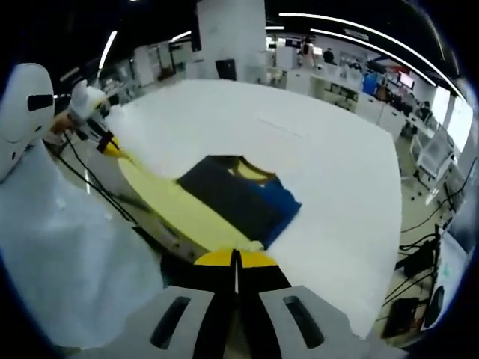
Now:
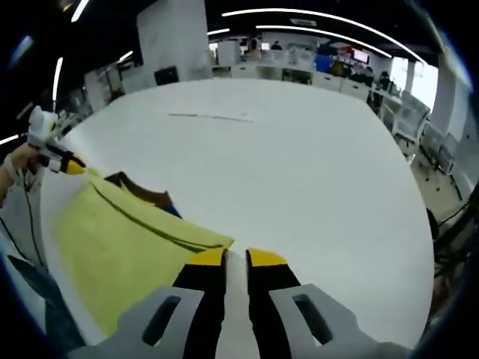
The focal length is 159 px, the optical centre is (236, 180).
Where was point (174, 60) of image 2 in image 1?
[233, 54]
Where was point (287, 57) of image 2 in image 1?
[338, 71]
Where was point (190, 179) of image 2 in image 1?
[283, 170]
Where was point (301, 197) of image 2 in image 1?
[332, 188]
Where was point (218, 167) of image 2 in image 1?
[296, 167]
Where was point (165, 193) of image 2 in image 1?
[273, 174]
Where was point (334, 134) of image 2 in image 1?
[357, 160]
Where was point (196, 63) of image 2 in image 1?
[254, 61]
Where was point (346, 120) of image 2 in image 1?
[369, 151]
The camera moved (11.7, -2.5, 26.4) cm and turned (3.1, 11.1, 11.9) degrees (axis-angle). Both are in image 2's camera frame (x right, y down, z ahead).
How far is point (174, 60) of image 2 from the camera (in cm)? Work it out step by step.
Same point in image 1: (233, 54)
Lens distortion: too large to triangulate
Estimated depth: about 203.9 cm
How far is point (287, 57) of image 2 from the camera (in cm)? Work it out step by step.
Same point in image 1: (338, 71)
Lens distortion: too large to triangulate
Estimated depth: about 158.1 cm
